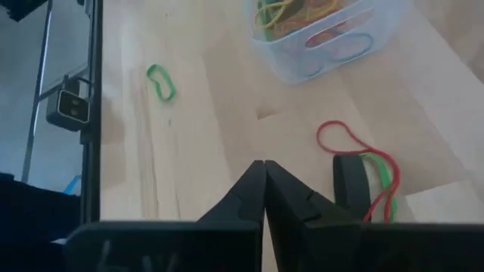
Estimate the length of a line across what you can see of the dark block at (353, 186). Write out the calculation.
True size: about 2.7 cm
Edge pixels: (333, 188), (368, 185)
Apparent size = sqrt((368 - 333)^2 + (188 - 185)^2) = 35 px
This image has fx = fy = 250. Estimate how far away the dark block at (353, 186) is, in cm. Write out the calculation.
Depth = focal length * true size / apparent size = 250 * 2.7 / 35 = 19.3 cm
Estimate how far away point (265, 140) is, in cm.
25.5
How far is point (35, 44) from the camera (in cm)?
250.9
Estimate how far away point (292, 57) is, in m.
0.221
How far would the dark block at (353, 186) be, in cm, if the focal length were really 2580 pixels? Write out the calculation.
Depth = focal length * true size / apparent size = 2580 * 2.7 / 35 = 199.0 cm
